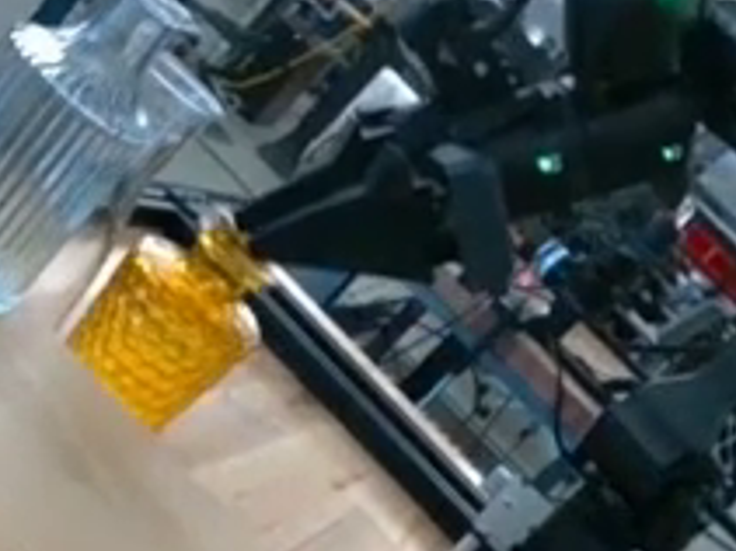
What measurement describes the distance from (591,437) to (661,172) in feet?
0.846

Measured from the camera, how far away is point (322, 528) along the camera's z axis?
24.02 inches

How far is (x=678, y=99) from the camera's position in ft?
1.722

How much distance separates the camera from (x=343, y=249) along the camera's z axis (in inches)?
19.33

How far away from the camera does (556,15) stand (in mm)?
508

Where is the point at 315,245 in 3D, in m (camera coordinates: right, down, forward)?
(-0.022, -0.012, 0.491)

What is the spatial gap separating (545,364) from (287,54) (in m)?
3.023

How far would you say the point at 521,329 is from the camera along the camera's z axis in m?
1.881

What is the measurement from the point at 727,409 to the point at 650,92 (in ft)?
0.893

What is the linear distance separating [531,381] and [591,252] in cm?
32.1

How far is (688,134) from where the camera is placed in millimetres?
532

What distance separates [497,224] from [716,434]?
0.324 metres

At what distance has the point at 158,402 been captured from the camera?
0.536 meters

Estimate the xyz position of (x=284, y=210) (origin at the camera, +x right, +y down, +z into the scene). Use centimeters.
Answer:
(-3.8, -2.8, 52.1)

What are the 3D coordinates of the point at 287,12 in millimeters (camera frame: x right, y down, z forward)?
(-309, -1011, 4562)

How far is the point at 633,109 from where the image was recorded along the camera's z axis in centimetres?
52.2

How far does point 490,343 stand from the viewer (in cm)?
187.3
